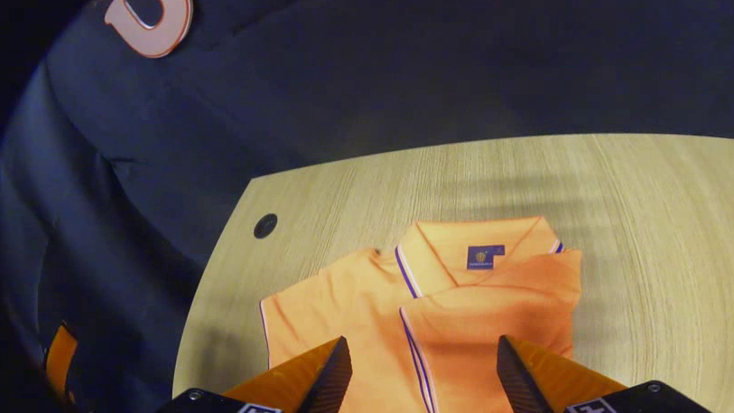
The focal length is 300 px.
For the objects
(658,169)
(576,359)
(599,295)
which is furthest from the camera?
(658,169)

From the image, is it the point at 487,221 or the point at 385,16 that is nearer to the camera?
the point at 385,16

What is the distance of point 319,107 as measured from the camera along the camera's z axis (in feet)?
1.367

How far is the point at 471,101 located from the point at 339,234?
0.275m

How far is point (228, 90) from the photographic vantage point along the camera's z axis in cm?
40.9

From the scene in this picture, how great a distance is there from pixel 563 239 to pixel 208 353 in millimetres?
547

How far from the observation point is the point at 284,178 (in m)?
0.581

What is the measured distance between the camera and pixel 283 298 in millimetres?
363

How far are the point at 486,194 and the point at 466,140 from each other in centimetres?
11.7

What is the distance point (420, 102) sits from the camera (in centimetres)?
36.5

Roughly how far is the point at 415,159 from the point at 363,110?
12.0 centimetres

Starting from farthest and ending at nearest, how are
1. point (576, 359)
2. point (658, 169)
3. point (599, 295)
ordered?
point (658, 169) → point (599, 295) → point (576, 359)

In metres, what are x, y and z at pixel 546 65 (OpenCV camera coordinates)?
(0.193, -0.190, 0.247)

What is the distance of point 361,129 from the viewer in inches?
17.54

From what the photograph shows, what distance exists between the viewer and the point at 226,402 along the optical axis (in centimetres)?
6.9

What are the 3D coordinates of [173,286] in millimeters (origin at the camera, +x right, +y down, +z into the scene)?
(-646, 272, 755)

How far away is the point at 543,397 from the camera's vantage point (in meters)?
0.067

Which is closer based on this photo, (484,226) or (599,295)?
(599,295)

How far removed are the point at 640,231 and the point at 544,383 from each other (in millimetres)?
274

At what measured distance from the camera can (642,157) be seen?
0.258 meters

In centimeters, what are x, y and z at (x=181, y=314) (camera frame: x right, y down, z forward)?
(-64.2, 37.8, 75.5)

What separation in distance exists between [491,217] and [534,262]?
0.293 ft
